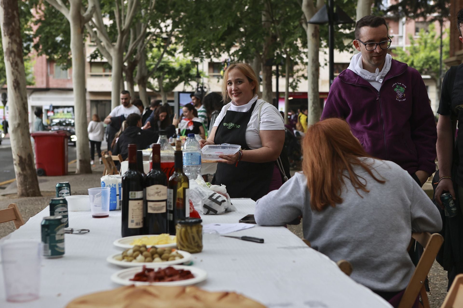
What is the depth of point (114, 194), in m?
3.69
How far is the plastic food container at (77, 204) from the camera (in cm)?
363.5
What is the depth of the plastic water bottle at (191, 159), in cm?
418.4
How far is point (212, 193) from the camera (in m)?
3.50
